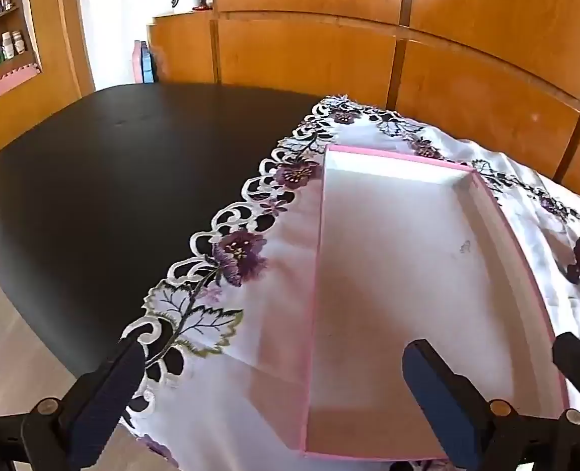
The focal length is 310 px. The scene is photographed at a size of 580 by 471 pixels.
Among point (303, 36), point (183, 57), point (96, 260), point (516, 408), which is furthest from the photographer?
point (183, 57)

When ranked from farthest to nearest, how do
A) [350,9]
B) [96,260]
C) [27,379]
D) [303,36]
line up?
[27,379] > [303,36] > [350,9] > [96,260]

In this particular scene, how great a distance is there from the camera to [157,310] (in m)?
0.202

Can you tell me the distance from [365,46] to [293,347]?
0.508 meters

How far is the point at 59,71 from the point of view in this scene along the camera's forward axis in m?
1.147

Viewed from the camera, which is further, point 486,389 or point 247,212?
point 247,212

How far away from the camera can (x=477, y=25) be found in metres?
0.349

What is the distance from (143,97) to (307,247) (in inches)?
21.30

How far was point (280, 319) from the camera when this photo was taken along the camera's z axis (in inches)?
7.94

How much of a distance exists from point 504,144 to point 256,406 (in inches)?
22.81

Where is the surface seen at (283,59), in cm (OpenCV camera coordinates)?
(-0.9, -34.4, 53.4)

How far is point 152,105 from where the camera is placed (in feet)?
1.691

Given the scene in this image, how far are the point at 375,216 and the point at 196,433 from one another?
0.753 ft

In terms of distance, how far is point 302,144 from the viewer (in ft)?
1.244

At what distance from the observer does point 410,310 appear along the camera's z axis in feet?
0.681

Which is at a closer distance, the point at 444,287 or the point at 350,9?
the point at 444,287

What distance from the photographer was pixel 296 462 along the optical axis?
13.7 centimetres

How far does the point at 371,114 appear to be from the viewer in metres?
0.463

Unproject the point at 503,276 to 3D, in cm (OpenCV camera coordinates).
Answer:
(19.4, 3.4, 23.0)

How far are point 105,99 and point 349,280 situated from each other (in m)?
0.690

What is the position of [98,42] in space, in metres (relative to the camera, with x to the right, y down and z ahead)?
(-0.995, -1.052, 1.175)

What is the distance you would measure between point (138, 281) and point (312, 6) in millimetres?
524

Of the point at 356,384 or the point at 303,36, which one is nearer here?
the point at 356,384
